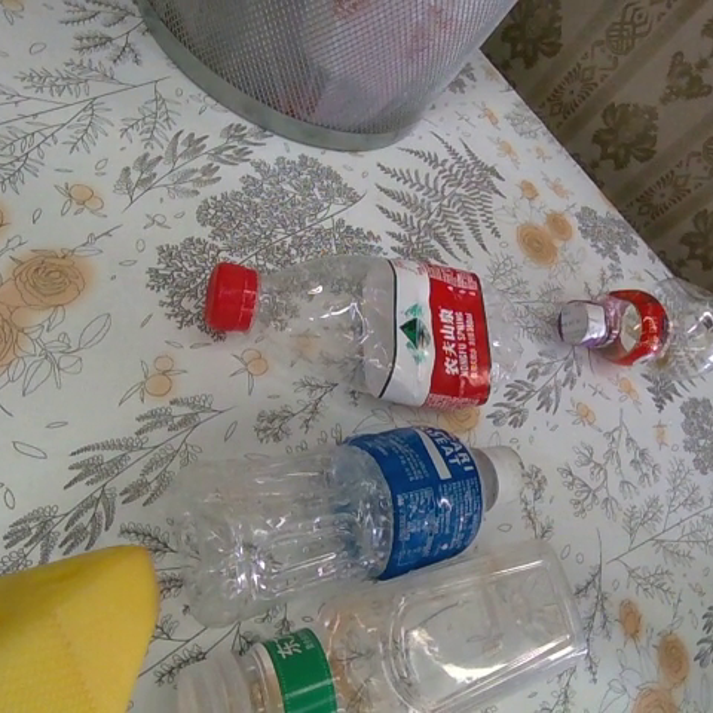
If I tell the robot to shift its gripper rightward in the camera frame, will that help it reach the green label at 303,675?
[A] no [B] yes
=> A
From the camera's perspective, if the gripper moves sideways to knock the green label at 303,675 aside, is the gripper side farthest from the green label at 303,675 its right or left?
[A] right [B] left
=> A
